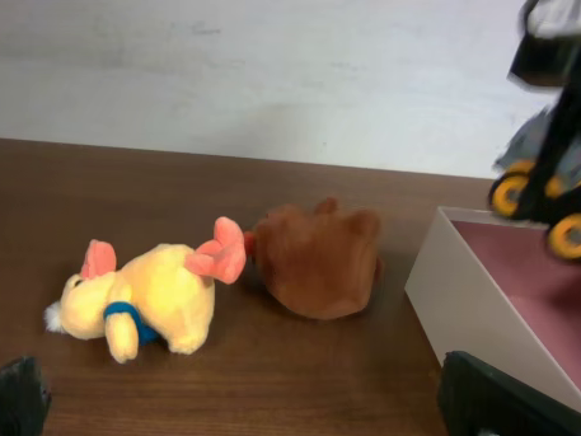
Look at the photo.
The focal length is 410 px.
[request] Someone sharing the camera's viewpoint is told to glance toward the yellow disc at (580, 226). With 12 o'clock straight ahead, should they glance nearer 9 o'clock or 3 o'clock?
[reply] 3 o'clock.
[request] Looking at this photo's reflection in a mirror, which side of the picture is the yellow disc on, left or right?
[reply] Left.
